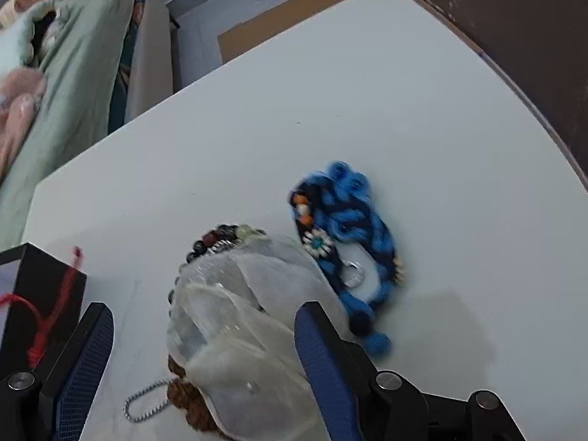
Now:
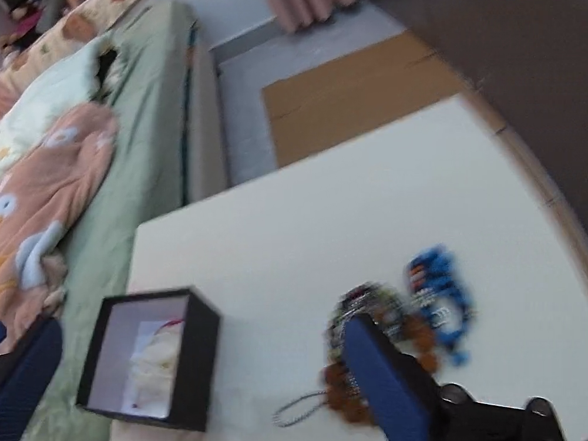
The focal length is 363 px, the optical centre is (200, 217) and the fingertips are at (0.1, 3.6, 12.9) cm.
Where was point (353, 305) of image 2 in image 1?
[201, 260]
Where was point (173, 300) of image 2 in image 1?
[18, 259]
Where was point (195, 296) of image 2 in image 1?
[34, 253]
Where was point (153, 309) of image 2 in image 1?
[8, 272]
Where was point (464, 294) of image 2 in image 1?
[386, 238]
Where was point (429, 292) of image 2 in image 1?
[324, 235]
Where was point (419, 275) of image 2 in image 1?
[302, 209]
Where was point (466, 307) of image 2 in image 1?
[389, 259]
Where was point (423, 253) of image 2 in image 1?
[311, 177]
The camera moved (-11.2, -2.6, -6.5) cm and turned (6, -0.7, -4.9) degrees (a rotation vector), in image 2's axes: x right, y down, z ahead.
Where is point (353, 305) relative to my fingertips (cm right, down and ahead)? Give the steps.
Same point in image 1: (201, 260)
Lens distortion: too large to triangulate
Estimated depth: about 24.4 cm
Right of the camera: about 11.2 cm
Down from the camera: about 6.5 cm
From the fingertips = (right, down, depth) - fingertips = (11.2, 6.5, 24.4) - (0.1, 3.6, 12.9) = (11.1, 2.9, 11.5) cm
If I closed now, would that point be between the fingertips? no
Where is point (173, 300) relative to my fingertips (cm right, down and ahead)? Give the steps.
Same point in image 1: (18, 259)
Lens distortion: too large to triangulate
Estimated depth: about 31.7 cm
Right of the camera: about -2.4 cm
Down from the camera: about 7.4 cm
From the fingertips = (right, down, depth) - fingertips = (-2.4, 7.4, 31.7) - (0.1, 3.6, 12.9) = (-2.5, 3.8, 18.8) cm
If I closed now, would that point be between the fingertips? no
